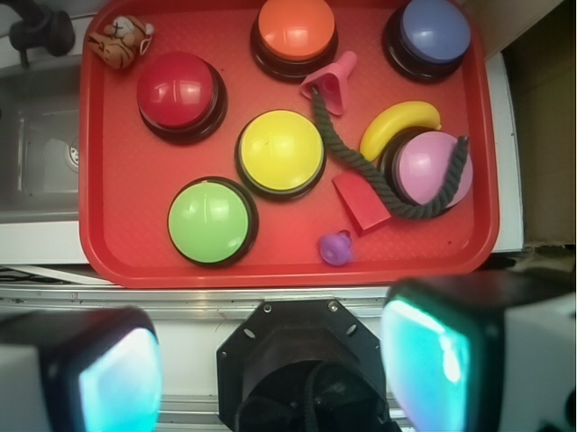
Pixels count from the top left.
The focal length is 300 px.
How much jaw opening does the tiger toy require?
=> approx. 0.05 m
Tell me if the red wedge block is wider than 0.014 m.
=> yes
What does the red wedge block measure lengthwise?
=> approx. 0.06 m
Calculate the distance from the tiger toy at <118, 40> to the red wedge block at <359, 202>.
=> approx. 0.27 m
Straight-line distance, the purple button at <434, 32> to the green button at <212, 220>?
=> approx. 0.27 m
